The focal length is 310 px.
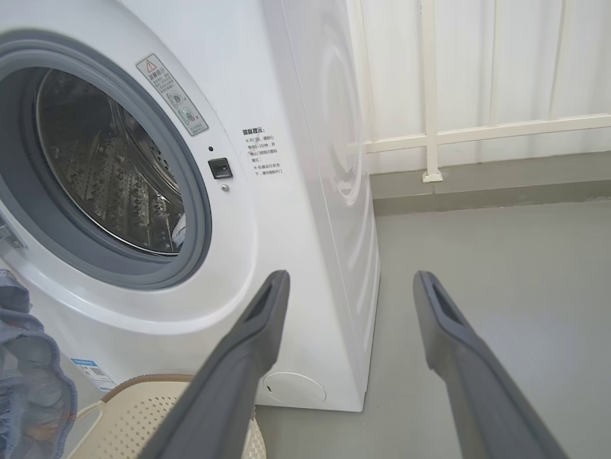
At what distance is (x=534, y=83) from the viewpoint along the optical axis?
86.2 centimetres

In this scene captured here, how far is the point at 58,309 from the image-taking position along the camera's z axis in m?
0.556

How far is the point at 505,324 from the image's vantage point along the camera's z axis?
590 mm

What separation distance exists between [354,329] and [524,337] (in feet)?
1.160

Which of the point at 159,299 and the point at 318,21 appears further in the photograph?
the point at 159,299

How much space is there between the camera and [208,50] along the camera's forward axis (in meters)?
0.269

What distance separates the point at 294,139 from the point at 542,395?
1.823 feet

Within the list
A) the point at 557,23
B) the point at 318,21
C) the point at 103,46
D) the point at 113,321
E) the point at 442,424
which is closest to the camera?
the point at 103,46

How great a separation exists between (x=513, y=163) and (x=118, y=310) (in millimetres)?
1201

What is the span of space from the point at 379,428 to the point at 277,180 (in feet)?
1.452

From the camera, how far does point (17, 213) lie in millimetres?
481

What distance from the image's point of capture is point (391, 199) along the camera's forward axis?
1.036 m

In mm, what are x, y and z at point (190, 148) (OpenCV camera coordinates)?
(-121, -86, 348)

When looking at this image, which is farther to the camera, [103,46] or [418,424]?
[418,424]

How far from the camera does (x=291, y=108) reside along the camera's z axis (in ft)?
0.952

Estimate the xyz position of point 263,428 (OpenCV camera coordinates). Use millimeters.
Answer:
(-72, 343, 551)

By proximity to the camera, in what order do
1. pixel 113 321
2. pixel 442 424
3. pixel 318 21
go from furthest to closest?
pixel 113 321
pixel 442 424
pixel 318 21

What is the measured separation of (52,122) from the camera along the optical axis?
0.501m

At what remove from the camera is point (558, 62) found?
813 mm

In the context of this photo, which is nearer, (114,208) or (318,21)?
(318,21)

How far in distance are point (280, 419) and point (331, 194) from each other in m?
0.428

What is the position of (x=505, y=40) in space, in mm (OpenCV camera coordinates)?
(573, -545, 826)

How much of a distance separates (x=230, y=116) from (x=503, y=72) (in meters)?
0.951
